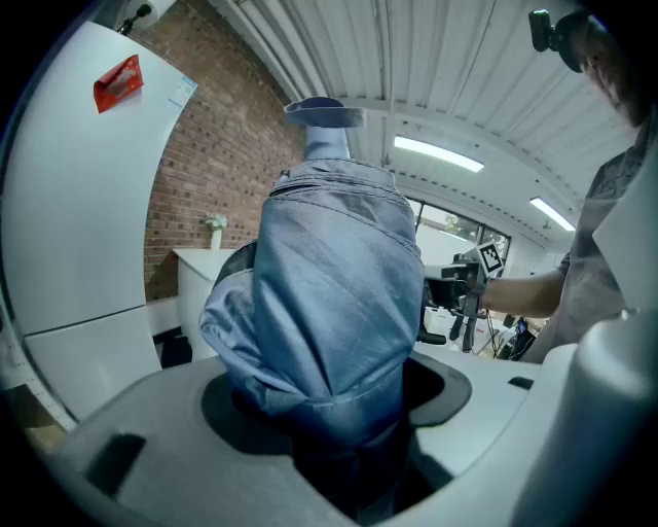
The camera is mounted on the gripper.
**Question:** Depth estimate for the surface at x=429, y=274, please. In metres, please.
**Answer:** 0.28 meters

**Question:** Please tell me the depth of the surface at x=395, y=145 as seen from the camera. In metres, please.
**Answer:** 1.66 meters

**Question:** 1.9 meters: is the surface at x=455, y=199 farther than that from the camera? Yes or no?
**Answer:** yes

